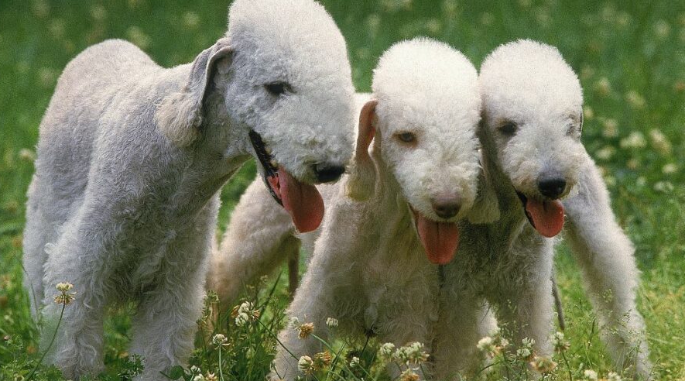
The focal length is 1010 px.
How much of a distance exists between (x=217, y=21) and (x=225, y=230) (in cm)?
381

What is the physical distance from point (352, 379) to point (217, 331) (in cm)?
88

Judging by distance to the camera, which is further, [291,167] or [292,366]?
[292,366]

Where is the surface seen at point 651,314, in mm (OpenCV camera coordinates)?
(1389, 555, 4545)

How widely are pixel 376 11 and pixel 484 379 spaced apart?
4768mm

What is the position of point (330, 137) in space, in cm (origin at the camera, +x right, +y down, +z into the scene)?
(-4, -16, 315)

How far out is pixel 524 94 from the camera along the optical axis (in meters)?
3.56

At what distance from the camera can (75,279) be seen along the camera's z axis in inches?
146

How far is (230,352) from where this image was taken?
3.97 meters

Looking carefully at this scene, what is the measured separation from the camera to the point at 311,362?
3405mm

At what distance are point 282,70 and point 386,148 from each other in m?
0.53

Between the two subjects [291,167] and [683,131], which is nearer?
[291,167]

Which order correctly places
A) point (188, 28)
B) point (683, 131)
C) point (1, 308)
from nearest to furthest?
point (1, 308) < point (683, 131) < point (188, 28)

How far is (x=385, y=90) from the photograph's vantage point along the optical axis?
363 cm

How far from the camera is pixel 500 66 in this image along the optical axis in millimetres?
3732

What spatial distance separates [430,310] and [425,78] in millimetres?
915

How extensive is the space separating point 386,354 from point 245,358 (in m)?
0.99

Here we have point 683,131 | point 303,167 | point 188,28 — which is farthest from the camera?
point 188,28

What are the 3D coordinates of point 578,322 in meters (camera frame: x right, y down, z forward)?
(0.87, 0.49, 3.74)

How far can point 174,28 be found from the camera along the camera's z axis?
8.95m

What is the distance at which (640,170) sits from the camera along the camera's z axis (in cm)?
624

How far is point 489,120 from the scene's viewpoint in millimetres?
3620
